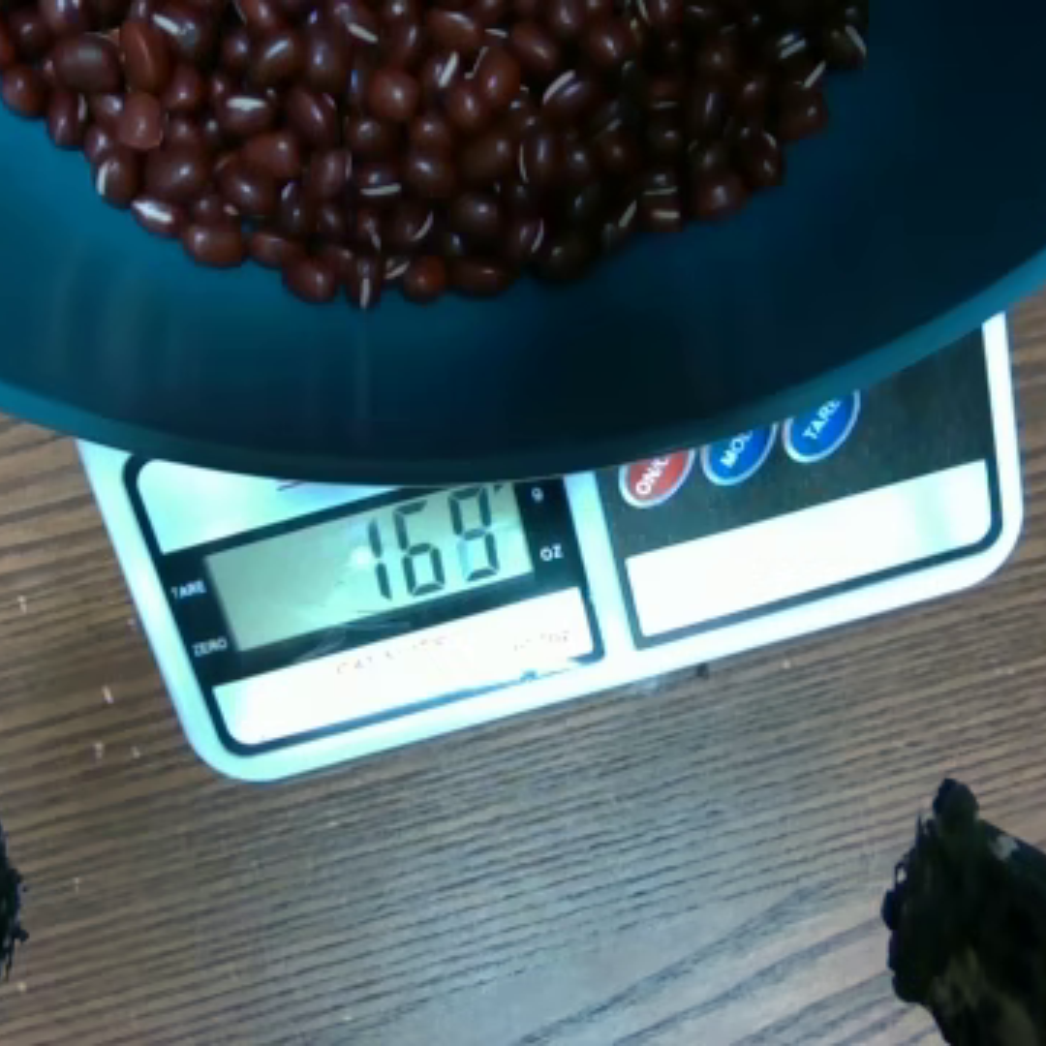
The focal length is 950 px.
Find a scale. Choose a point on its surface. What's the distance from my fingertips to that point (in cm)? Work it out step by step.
Where the fingertips would meet: at (468, 860), depth ~ 9.5 cm
Scale: at (373, 614), depth ~ 16.1 cm
Forward = object depth - fingertip depth = 16.1 - 9.5 = 6.6 cm
Right of the fingertips ~ -1.7 cm
Down from the fingertips ~ -1.9 cm
Straight-line distance = sqrt(forward**2 + right**2 + down**2) = sqrt(6.6**2 + (-1.7)**2 + (-1.9)**2) = 7.1 cm
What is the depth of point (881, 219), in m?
0.099
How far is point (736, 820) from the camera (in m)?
0.188
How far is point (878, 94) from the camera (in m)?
0.116
